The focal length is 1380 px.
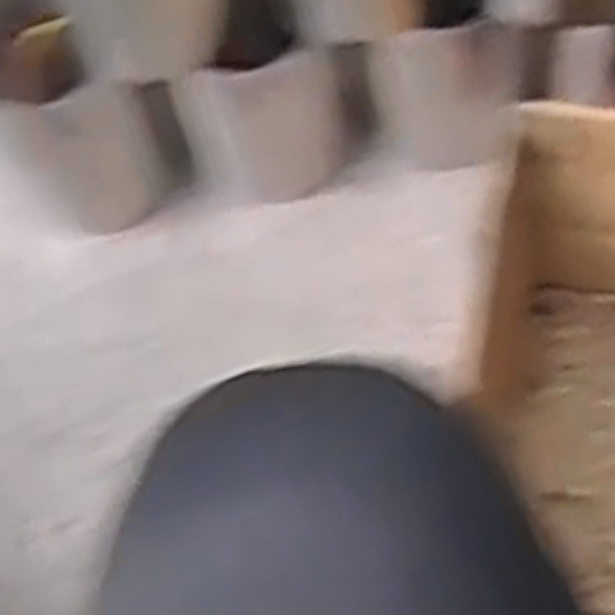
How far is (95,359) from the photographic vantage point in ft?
2.987

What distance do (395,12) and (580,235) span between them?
175 mm

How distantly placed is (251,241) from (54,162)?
13.4cm

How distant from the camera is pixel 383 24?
84.0 cm

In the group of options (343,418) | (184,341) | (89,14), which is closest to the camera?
(343,418)

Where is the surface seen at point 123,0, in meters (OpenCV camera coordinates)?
(-0.097, -0.162, 0.764)

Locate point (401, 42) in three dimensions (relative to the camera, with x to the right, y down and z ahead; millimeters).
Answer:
(57, -158, 846)

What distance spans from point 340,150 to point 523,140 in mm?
186

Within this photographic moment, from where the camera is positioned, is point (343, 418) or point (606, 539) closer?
point (343, 418)

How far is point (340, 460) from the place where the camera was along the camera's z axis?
36.7 centimetres

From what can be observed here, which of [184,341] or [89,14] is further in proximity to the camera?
[184,341]

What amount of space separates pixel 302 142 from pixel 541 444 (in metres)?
0.257

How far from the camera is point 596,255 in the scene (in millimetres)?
874

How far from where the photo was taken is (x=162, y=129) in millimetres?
914

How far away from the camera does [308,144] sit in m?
0.934

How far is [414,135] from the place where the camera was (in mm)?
936

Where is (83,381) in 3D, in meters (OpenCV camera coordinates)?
(-0.144, 0.048, 0.909)

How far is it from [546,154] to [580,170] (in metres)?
0.024

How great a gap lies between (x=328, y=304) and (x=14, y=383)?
212 millimetres

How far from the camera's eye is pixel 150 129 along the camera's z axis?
2.999 feet

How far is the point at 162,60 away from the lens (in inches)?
32.04

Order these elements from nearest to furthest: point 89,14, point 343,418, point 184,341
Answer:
point 343,418
point 89,14
point 184,341
